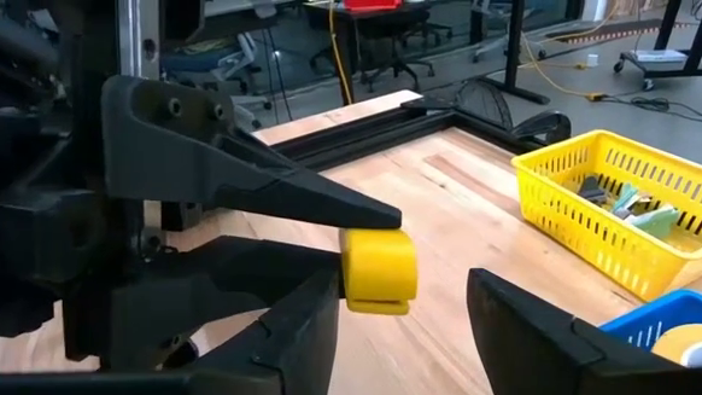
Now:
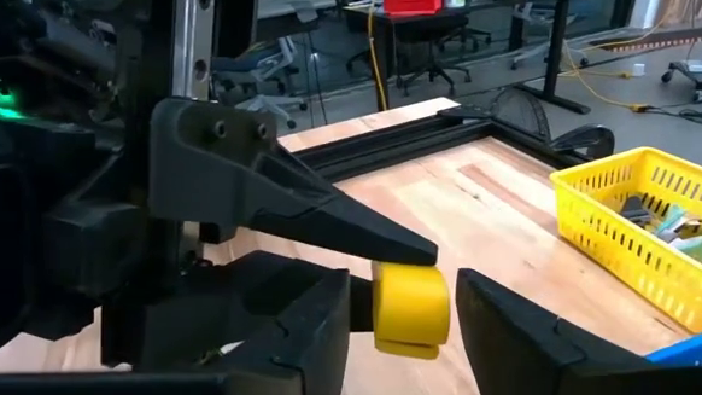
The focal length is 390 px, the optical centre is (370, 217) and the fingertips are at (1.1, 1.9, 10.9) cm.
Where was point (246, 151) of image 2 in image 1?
[204, 130]
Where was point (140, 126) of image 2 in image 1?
[89, 111]
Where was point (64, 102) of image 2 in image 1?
[1, 97]
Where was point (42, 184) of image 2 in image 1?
out of view
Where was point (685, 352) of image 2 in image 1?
[638, 318]
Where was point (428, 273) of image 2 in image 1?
[394, 236]
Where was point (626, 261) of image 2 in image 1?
[585, 239]
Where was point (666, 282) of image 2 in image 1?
[622, 256]
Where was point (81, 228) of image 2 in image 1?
[33, 213]
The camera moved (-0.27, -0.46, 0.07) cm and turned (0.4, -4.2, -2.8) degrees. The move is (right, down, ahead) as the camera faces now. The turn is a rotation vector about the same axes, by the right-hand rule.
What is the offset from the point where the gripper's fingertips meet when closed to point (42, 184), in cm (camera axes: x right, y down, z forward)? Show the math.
Same point in image 1: out of view, so can't triangulate
Depth ≈ 9.4 cm
Right of the camera = (x − centre x) × depth ÷ focal length = (42 − 370) × 9.4 ÷ 390 = -7.9 cm
Down from the camera = (y − centre y) × depth ÷ focal length = (184 − 217) × 9.4 ÷ 390 = -0.8 cm
From the fingertips = (right, down, depth) − fingertips = (-7.9, -0.8, 9.4) − (1.1, 1.9, 10.9) = (-9.0, -2.7, -1.5) cm
Would closing now pinch that exact spot? no
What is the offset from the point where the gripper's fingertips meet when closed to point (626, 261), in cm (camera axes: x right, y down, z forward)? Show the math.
Same point in image 1: (585, 239)
Lens distortion: small
Without the rotation = (585, 239) rotated by (-0.4, 4.2, 2.8) degrees = (623, 254)
Disparity in y = 254 − 261 = -7 px, too small to triangulate
Depth ≈ 28.6 cm
Right of the camera ≈ 19.0 cm
Down from the camera ≈ 3.3 cm
From the fingertips = (right, down, depth) − fingertips = (19.0, 3.3, 28.6) − (1.1, 1.9, 10.9) = (17.9, 1.4, 17.7) cm
Would closing now pinch that exact spot? no
